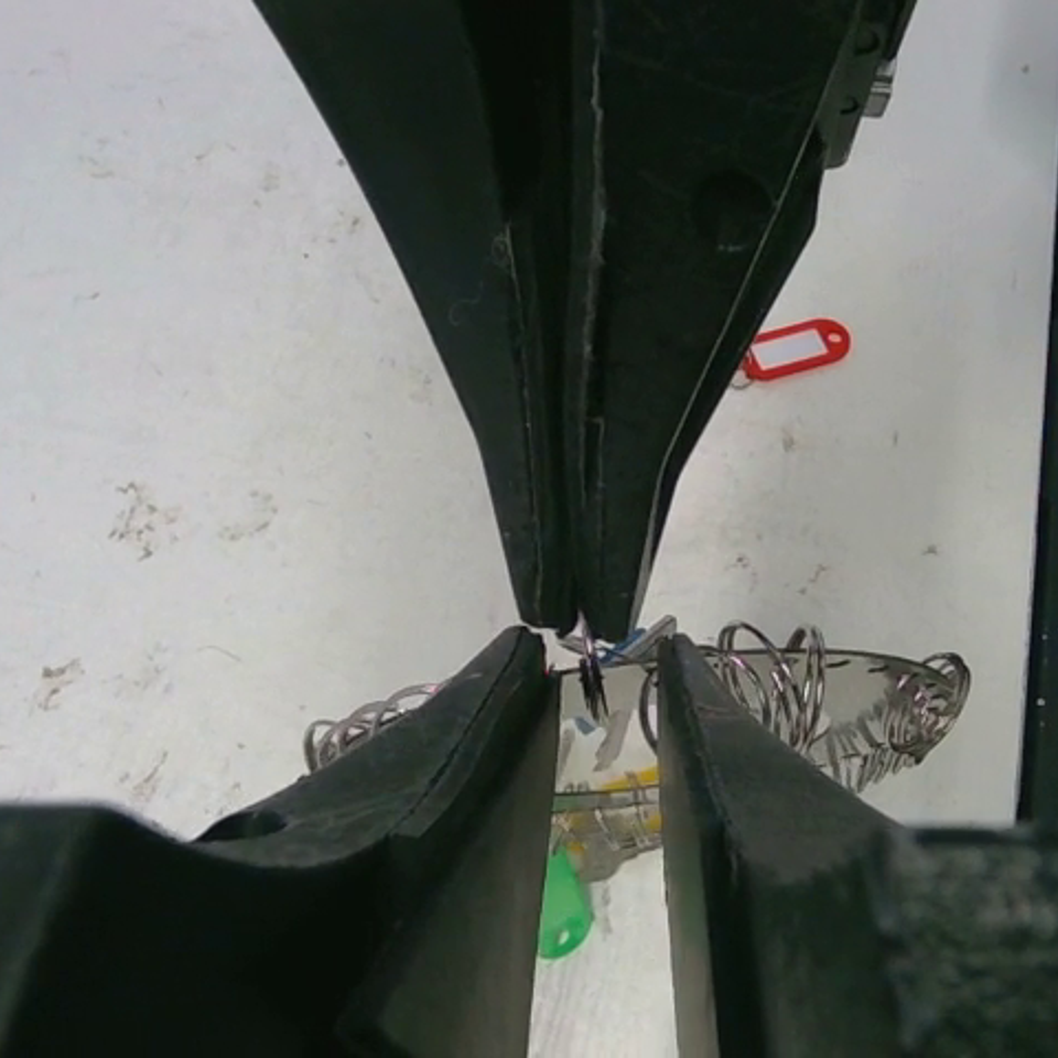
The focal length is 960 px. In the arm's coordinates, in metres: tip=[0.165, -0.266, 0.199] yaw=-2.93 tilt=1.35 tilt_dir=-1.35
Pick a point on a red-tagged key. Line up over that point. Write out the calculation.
Red-tagged key: pixel (803, 347)
Spot straight below the gripper: (598, 648)
Offset right in the picture ≈ 0.066 m
Offset up in the picture ≈ 0.201 m
Picture right, in the arm's axes = (cos(yaw), sin(yaw)) = (cos(-2.93), sin(-2.93)) = (-0.978, -0.210)
Picture up, in the arm's axes = (-sin(yaw), cos(yaw)) = (0.210, -0.978)
Move = offset right · picture right + offset up · picture up = 0.066 · (-0.978, -0.210) + 0.201 · (0.210, -0.978) = (-0.022, -0.210) m
Goal = tip + move = (0.165, -0.266) + (-0.022, -0.210) = (0.143, -0.476) m
Length of the move = √((-0.022)² + (-0.210)²) = 0.211 m
Lined up before moving (within 0.02 m)? 0.211 ≥ 0.02, so no
